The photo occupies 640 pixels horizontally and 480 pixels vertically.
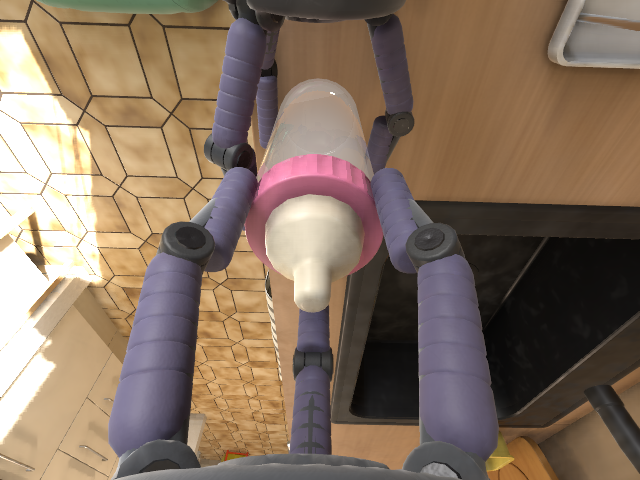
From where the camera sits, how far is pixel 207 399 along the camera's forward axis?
9.212 ft

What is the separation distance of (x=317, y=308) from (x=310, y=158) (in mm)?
56

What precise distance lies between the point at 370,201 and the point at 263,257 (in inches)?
2.12

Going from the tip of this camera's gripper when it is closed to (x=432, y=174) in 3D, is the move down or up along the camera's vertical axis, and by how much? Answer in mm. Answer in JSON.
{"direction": "up", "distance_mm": 52}

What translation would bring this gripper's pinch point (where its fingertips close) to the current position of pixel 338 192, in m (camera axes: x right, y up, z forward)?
(0.009, 0.013, -0.018)

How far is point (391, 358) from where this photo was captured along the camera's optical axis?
722 millimetres

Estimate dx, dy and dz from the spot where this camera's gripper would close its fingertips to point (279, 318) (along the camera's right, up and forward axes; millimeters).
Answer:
(-52, -110, 273)

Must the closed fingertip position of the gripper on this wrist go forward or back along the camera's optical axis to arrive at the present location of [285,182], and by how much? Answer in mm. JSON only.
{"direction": "back", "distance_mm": 21}

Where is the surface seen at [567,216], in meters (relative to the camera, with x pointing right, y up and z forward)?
(0.233, 0.022, 0.283)

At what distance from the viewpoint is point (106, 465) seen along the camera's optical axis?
6.228 ft

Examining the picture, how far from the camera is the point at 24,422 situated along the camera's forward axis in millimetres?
1349

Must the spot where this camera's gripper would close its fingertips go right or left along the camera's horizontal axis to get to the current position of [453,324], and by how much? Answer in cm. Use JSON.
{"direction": "right", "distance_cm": 3.1}

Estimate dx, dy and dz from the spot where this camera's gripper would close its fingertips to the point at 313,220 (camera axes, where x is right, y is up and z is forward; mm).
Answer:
(0, 2, -24)

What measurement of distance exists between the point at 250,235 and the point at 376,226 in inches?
2.06

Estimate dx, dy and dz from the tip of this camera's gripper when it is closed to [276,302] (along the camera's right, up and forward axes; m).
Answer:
(-0.052, -0.084, 0.250)

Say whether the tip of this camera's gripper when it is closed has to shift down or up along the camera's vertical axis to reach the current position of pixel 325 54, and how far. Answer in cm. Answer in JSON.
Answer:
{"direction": "up", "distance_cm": 12.0}

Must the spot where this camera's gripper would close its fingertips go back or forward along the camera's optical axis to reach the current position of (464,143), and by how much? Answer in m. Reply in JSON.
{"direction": "forward", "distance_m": 0.112}

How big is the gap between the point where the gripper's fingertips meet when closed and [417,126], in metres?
0.154

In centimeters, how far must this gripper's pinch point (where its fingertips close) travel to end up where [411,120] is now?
8.0

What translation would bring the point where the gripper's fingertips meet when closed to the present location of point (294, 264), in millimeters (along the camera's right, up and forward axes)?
(-7, -13, -22)
